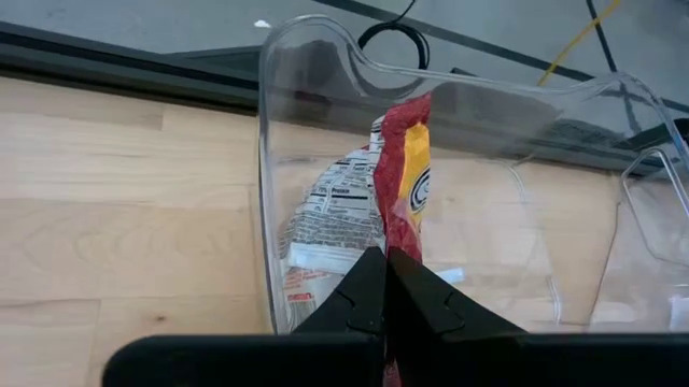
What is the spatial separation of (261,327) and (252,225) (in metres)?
0.06

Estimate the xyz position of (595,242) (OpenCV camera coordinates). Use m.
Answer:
(0.226, 0.041, 0.314)

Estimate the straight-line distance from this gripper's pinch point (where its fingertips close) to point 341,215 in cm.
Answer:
2.4

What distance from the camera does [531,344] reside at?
35 millimetres

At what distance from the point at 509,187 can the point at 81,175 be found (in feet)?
0.97

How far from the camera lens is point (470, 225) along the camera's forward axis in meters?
0.26

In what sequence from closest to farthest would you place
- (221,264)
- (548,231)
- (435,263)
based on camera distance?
1. (221,264)
2. (435,263)
3. (548,231)

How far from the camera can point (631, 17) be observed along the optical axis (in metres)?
2.53

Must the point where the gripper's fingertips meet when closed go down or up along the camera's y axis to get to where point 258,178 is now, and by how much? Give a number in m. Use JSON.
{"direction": "up", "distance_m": 0.030}

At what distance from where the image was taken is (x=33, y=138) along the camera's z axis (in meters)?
0.17

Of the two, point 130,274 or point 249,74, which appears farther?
point 249,74

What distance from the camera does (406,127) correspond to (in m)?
0.11

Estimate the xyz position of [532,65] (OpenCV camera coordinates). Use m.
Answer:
(1.002, -0.717, 1.873)

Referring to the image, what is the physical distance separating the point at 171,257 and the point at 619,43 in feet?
10.13

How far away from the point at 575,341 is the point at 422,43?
133.3 cm

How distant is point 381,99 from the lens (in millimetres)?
243

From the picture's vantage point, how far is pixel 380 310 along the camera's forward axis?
0.07 m

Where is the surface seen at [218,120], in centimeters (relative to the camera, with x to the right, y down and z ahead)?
(-7.9, -4.7, 21.3)

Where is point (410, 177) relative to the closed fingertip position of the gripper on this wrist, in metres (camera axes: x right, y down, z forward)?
(0.010, -0.025, 0.000)

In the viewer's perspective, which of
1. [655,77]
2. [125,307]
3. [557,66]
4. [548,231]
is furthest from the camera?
[655,77]

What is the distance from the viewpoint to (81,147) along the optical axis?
7.03 inches

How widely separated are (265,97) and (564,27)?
2577mm

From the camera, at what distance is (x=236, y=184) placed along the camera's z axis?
205 millimetres

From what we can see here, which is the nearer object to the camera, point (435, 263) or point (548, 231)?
point (435, 263)

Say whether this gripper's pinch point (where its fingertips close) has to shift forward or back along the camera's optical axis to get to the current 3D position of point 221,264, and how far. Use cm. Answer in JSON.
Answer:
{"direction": "forward", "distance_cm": 7.7}

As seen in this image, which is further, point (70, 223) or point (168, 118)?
point (168, 118)

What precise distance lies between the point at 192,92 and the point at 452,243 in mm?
198
